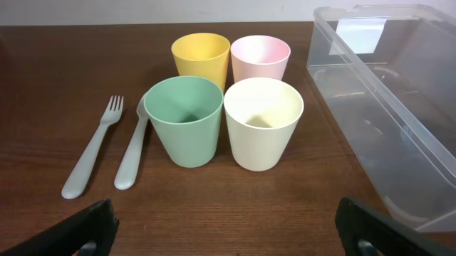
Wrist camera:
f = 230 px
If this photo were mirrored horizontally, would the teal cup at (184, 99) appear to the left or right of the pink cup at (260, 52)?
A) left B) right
B)
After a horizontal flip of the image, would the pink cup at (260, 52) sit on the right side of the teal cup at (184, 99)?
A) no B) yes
A)
